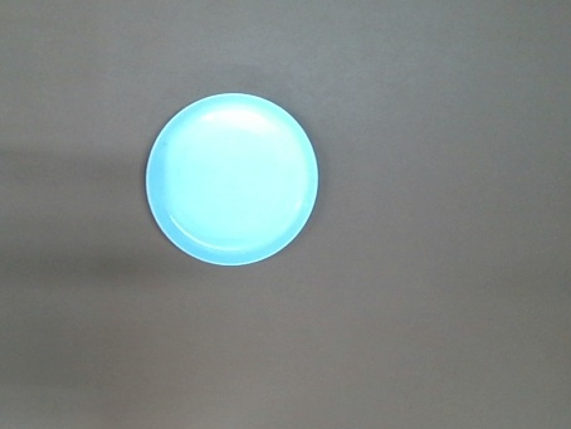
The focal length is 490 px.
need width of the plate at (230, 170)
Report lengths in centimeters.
18.4
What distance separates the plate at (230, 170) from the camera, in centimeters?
52.9
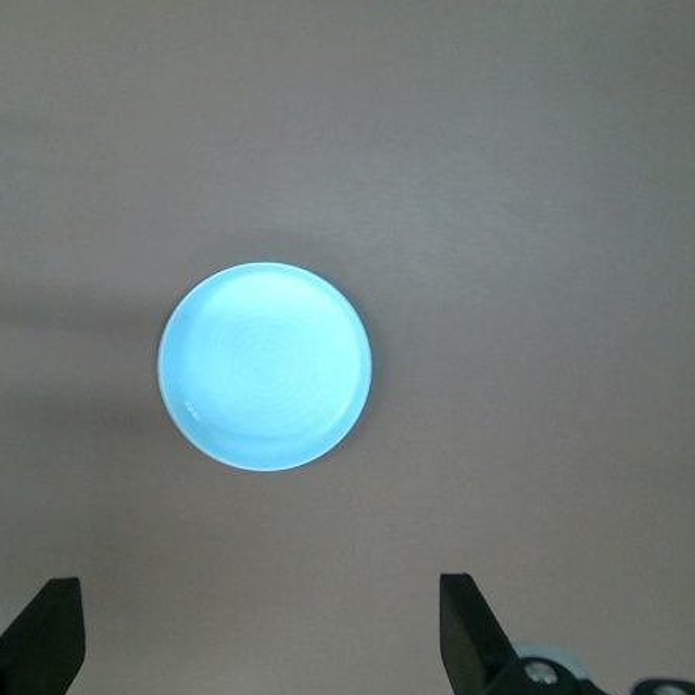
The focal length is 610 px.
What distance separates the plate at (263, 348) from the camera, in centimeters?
53.5
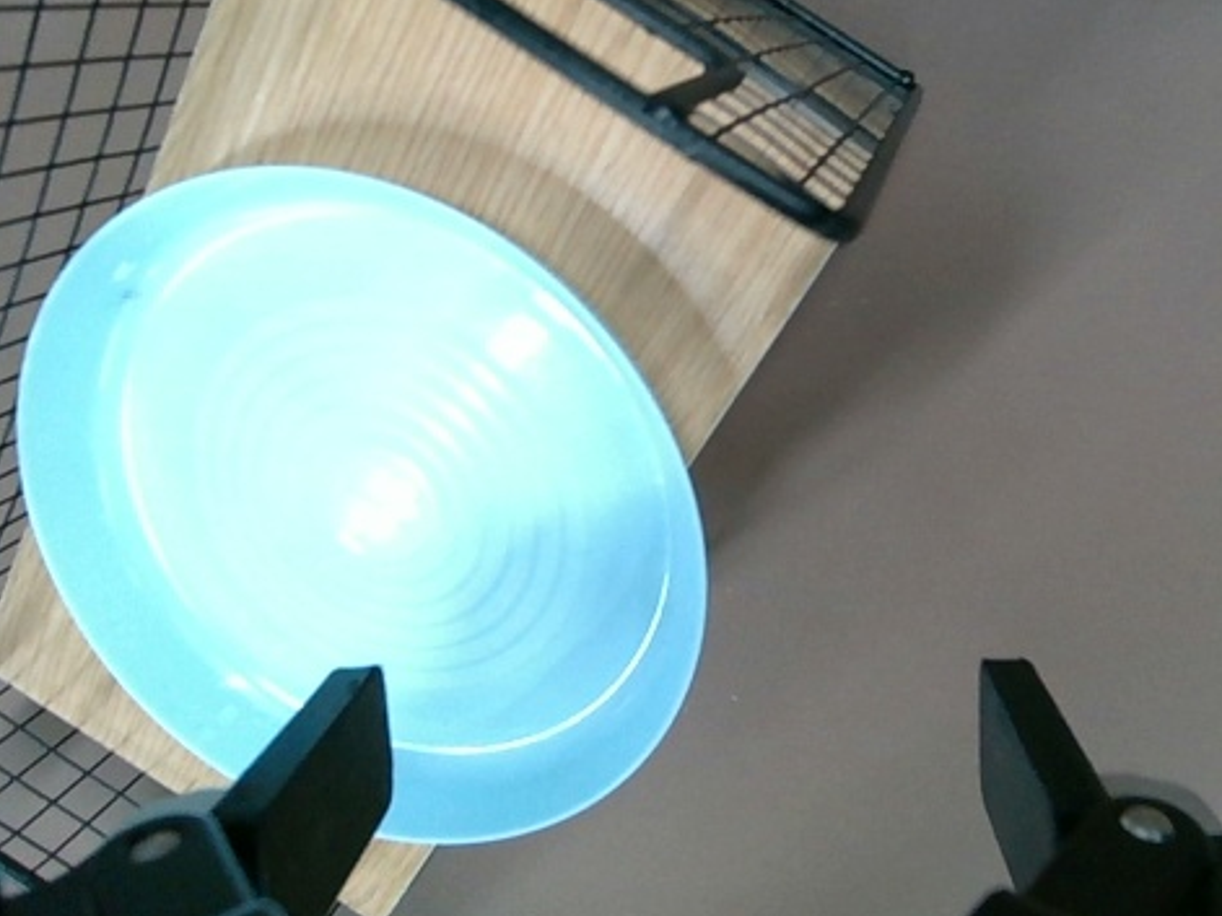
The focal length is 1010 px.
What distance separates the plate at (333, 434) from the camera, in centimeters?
25.5
